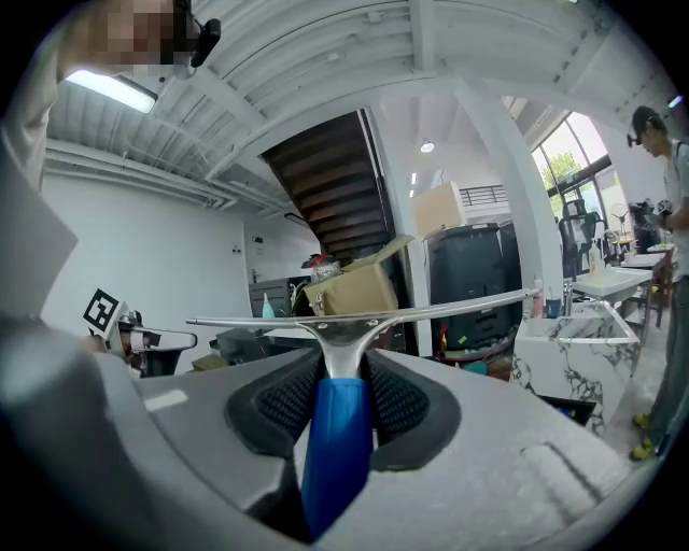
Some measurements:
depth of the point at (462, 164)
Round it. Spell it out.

Four hundred sixty-one centimetres

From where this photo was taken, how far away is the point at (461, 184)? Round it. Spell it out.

Five hundred one centimetres

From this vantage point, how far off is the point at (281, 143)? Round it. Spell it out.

One hundred sixty-three centimetres

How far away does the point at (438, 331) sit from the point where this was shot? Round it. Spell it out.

One hundred twelve centimetres

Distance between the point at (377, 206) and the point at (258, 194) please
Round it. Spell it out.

One hundred ninety-two centimetres

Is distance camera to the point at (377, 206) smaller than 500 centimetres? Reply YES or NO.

YES

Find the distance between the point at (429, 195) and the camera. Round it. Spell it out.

Two hundred ten centimetres

